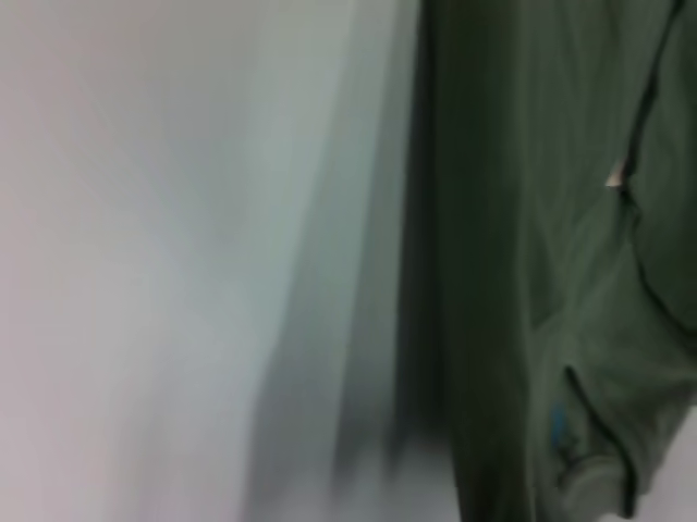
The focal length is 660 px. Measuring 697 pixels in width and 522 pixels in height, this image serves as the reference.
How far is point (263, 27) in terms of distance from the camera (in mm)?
160

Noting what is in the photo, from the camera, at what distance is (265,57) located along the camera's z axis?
163mm

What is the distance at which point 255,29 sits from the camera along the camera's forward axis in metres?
0.16

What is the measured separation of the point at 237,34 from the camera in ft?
0.51

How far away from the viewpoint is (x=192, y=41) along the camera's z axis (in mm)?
146

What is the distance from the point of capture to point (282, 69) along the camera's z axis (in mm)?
168

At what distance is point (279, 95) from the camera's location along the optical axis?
0.17 metres

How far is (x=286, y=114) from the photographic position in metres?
0.17
